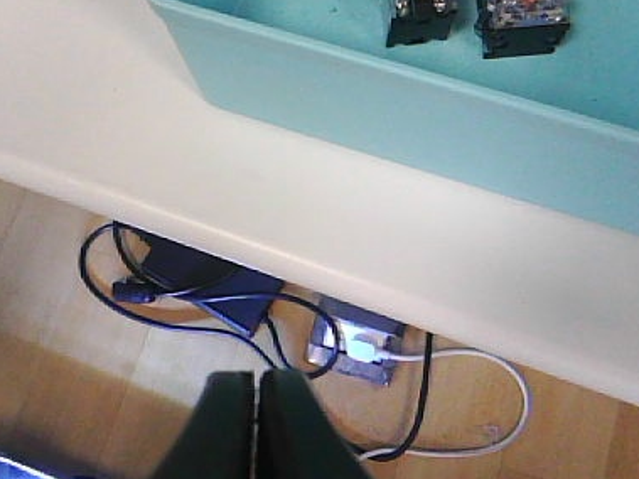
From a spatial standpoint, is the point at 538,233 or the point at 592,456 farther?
the point at 592,456

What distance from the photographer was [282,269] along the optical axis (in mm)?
386

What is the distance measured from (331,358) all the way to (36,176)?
0.726 metres

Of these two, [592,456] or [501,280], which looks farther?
[592,456]

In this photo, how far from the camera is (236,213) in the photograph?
0.385 meters

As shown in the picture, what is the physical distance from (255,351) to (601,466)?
0.449m

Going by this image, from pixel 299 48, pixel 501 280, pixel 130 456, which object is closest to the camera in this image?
pixel 299 48

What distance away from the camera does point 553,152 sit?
12.64 inches

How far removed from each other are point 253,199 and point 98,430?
753 millimetres

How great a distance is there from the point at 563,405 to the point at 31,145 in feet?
2.837

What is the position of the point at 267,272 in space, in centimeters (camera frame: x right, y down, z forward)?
(-2.5, 1.6, 39.1)

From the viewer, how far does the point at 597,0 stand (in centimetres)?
40.9

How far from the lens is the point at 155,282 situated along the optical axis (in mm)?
1074

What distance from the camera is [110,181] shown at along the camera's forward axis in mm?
386

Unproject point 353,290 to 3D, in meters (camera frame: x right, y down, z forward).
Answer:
(0.015, 0.023, 0.381)

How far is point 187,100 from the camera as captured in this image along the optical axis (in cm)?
39.8

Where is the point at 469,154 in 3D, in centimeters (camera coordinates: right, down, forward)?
(6.2, -3.5, 35.0)

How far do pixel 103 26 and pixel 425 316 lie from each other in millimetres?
211

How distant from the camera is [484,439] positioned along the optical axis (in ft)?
3.521

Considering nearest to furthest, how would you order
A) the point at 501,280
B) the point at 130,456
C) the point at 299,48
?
the point at 299,48 < the point at 501,280 < the point at 130,456

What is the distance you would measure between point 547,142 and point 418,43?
4.38 inches

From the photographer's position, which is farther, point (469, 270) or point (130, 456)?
point (130, 456)

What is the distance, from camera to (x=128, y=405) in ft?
3.463
